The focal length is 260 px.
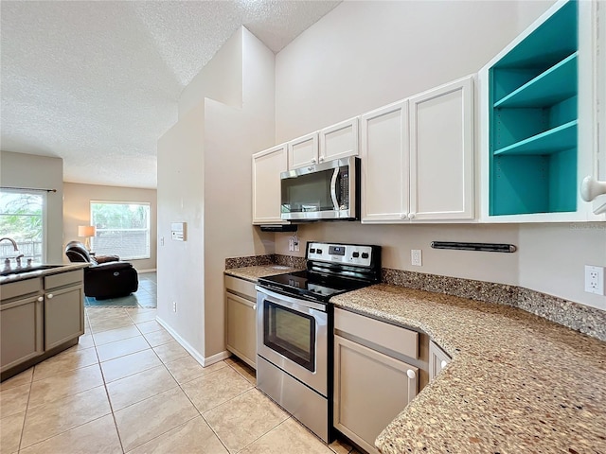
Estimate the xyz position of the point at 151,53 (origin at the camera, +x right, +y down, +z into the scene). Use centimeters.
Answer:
(-165, -188, 285)

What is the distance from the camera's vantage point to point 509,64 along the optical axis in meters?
1.23

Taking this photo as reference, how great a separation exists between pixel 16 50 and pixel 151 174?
4.40 meters

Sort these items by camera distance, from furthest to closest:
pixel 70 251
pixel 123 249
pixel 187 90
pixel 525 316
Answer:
pixel 123 249 > pixel 70 251 > pixel 187 90 > pixel 525 316

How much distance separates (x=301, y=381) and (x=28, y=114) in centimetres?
509

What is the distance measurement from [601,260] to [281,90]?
9.80 ft

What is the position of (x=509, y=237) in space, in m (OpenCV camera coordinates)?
(1.16, 0.06, 1.48)

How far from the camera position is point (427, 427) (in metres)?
0.58

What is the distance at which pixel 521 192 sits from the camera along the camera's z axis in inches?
50.5

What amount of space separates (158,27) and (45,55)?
4.05 ft

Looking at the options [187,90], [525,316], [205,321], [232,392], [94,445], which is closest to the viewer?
[525,316]

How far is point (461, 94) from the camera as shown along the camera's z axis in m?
1.40

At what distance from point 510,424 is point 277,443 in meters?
1.48

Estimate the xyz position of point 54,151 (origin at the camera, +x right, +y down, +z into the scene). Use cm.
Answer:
(-483, -146, 511)

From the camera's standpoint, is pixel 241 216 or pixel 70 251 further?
pixel 70 251

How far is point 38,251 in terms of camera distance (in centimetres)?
543

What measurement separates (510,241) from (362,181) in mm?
942

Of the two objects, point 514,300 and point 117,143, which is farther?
point 117,143

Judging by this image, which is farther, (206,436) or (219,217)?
(219,217)

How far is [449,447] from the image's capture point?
52 centimetres

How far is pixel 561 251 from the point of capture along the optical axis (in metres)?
1.23

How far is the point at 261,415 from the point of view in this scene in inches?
73.0

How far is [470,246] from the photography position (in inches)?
63.5
